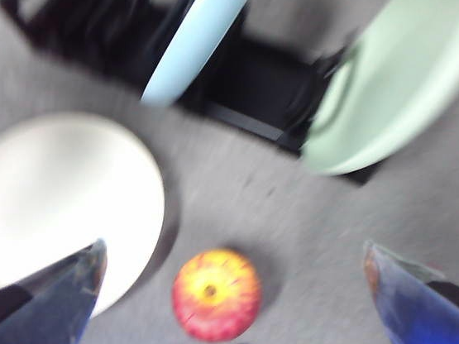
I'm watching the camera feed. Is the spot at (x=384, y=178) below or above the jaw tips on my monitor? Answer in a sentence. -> The spot at (x=384, y=178) appears above the jaw tips in the image.
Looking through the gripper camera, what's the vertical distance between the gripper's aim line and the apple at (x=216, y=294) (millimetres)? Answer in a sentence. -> From the hand camera's perspective, the apple at (x=216, y=294) is offset from the gripper centerline by 109mm down.
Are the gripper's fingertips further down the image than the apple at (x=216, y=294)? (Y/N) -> N.
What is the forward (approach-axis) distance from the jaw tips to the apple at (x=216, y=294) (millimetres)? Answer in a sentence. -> The forward distance from the fingertips along the gripper's axis to the apple at (x=216, y=294) is 114mm.
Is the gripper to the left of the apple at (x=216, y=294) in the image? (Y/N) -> N
